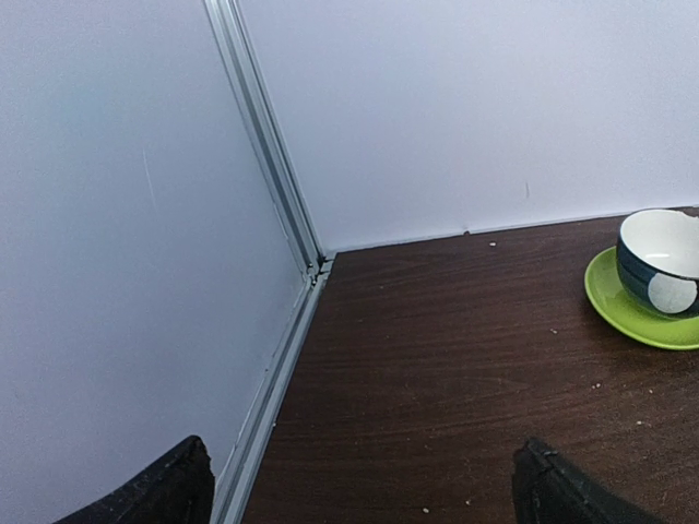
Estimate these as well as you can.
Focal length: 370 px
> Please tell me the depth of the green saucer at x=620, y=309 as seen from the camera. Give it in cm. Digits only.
26.4
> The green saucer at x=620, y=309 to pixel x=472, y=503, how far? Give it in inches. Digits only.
8.2
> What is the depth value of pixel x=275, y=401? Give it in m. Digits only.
0.305
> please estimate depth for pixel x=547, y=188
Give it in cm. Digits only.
43.2
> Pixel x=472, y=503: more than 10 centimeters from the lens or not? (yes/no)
Yes
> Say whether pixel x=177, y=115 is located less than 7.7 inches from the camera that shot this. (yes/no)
No
